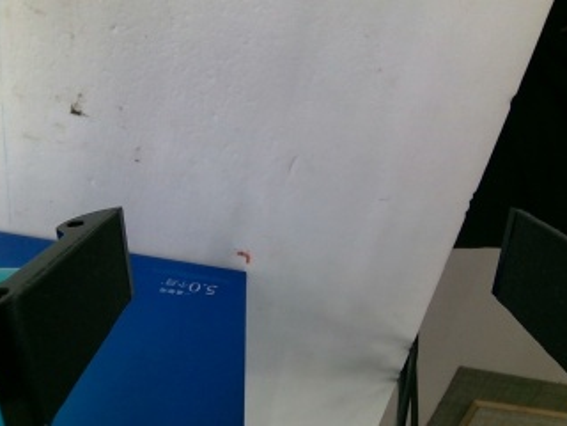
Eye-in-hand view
Prompt: Give the pixel coordinates of a blue box.
Response: x=170, y=355

Prompt: Check if point x=527, y=23 is closer to camera than point x=387, y=393. Write 1 for yes and 0 for no.
Response: 1

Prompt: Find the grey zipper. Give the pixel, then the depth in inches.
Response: There isn't a grey zipper in this view.

